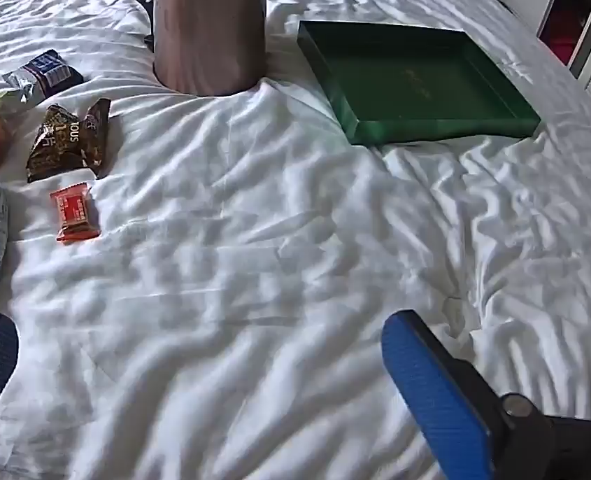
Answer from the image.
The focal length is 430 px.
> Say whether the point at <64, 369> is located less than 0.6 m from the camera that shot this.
Yes
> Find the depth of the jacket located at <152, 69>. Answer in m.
No jacket in view
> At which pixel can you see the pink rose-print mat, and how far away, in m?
Not in frame
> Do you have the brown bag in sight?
Yes
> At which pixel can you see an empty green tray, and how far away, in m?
<413, 80>, 0.556 m
